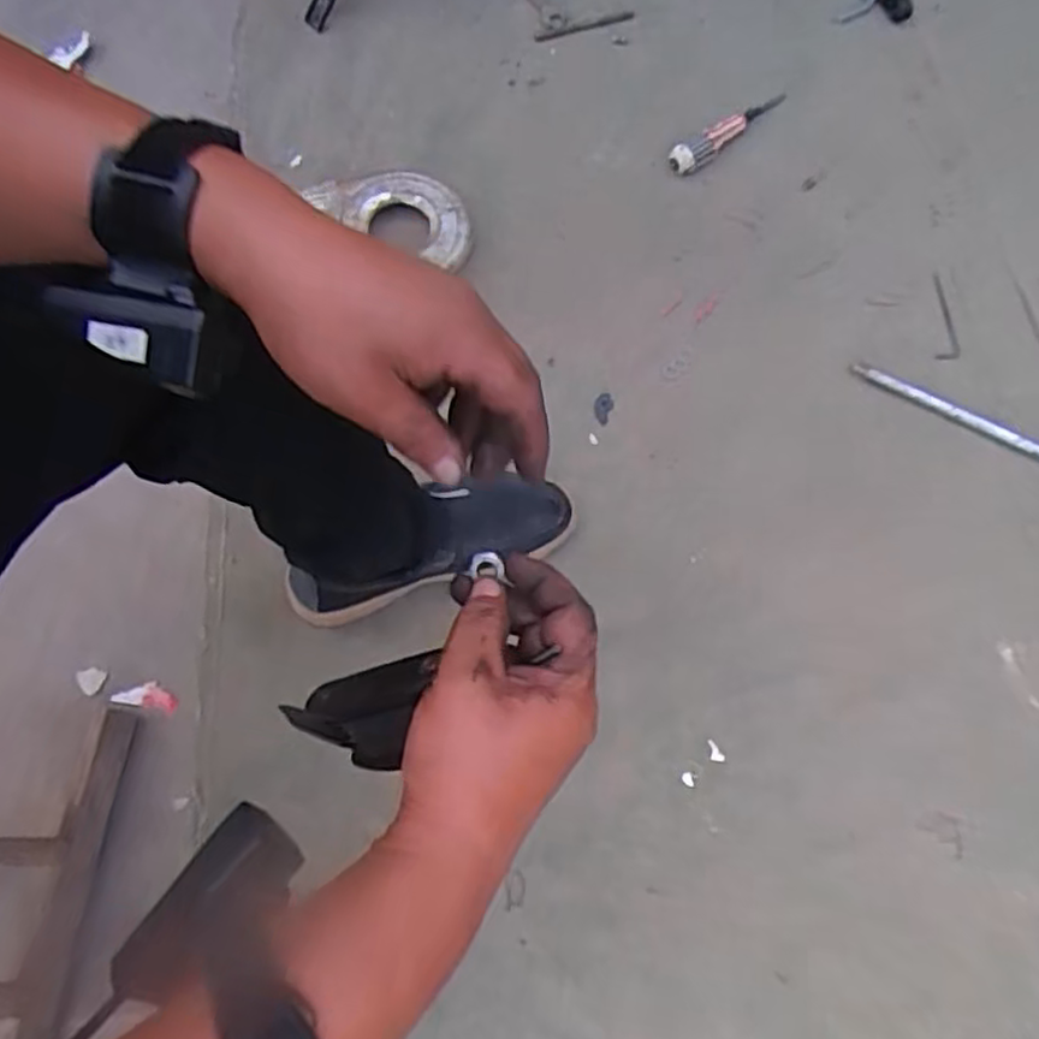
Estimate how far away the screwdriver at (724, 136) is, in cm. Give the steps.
Opposite edges: (667, 162), (785, 96)
True size across the view ≈ 16.3 cm
Size in the image = √((785 − 667)² + (162 − 96)²) = 135 px
Focal length ≈ 820 px
Depth = focal length × true size / size in the image = 820 × 16.3 / 135 = 99.0 cm
